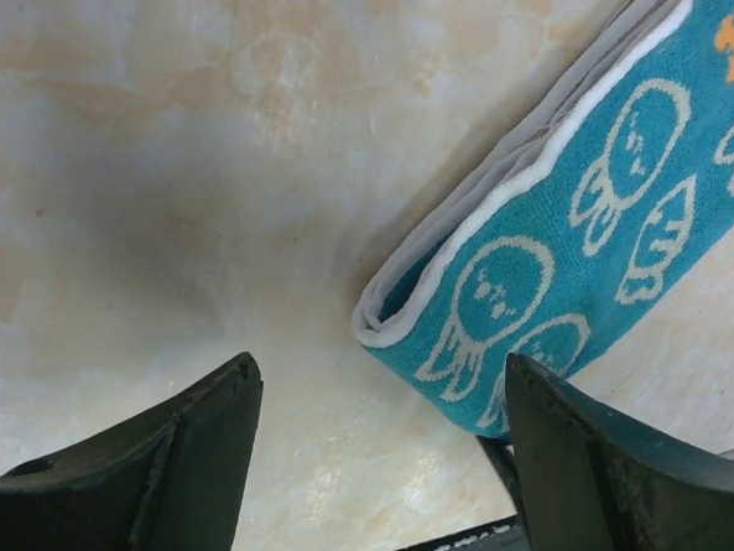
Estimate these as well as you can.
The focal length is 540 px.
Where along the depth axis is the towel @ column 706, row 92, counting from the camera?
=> About 19.7 cm
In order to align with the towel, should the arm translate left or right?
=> Right
